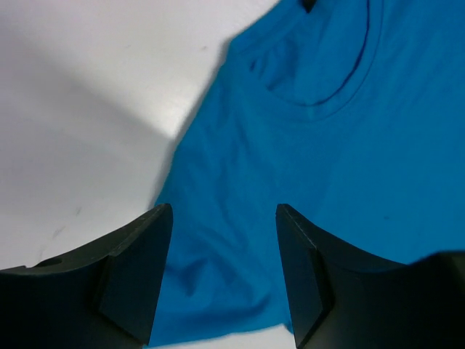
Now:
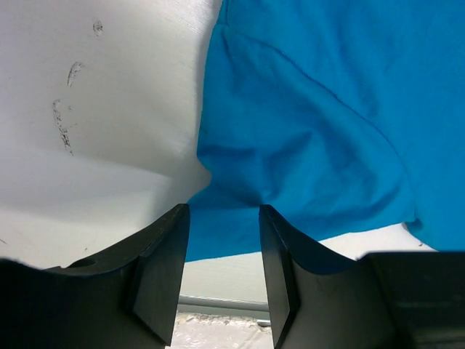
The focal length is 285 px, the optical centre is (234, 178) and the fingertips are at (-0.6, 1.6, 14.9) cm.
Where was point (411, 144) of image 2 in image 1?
[272, 267]
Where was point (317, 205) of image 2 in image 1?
[215, 306]
